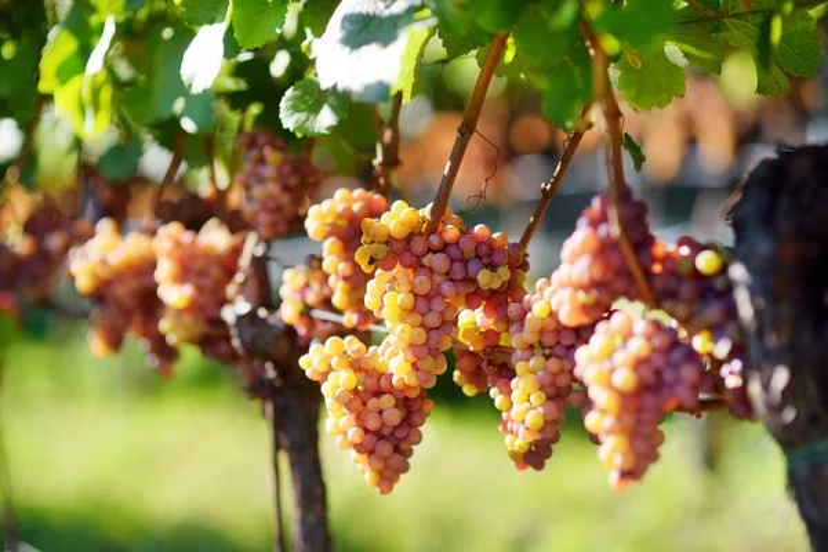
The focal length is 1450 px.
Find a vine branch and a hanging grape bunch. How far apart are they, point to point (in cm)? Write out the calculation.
Vine branch: pixel (614, 160), depth: about 100.1 cm
Hanging grape bunch: pixel (122, 293), depth: about 158.2 cm
Difference in the image plane: about 46.8 cm
Depth difference = 158.2 - 100.1 = 58.1 cm
Distance = sqrt(difference in the image plane^2 + depth difference^2) = sqrt(46.8^2 + 58.1^2) = 74.6 cm
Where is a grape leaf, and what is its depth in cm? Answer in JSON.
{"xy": [80, 72], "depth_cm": 136.4}
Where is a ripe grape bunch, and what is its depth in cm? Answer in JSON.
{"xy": [538, 377], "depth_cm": 101.7}
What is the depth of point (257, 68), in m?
1.475
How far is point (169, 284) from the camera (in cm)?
148.1
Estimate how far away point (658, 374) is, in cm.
94.4
